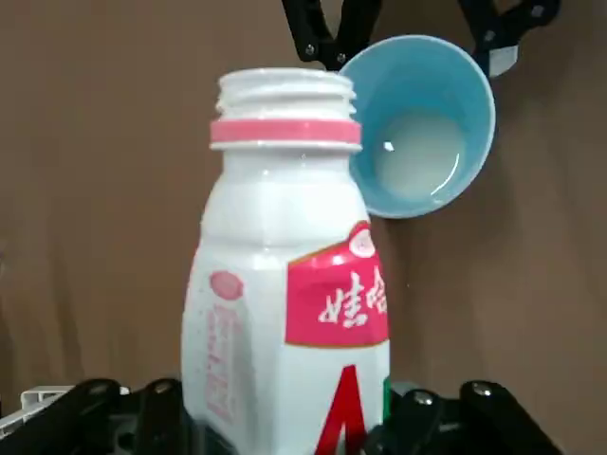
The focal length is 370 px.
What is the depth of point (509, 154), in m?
0.216
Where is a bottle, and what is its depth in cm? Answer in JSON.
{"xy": [284, 285], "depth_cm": 8.3}
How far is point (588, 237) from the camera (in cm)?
20.2
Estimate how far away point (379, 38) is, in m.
0.240
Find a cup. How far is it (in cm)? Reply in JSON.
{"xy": [421, 138], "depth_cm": 22.5}
